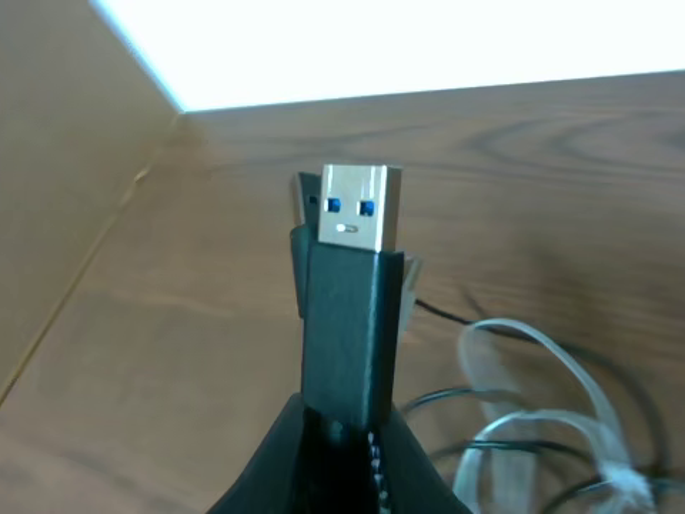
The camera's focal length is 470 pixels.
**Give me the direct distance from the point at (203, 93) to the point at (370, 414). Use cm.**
approx 78.0 centimetres

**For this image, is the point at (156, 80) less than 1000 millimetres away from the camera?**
Yes

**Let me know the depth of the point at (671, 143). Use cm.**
Estimated at 45.5 centimetres.

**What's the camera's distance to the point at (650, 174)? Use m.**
Roughly 0.445 metres from the viewpoint.

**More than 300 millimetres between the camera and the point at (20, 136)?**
Yes

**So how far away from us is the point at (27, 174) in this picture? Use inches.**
Close to 23.9 inches.

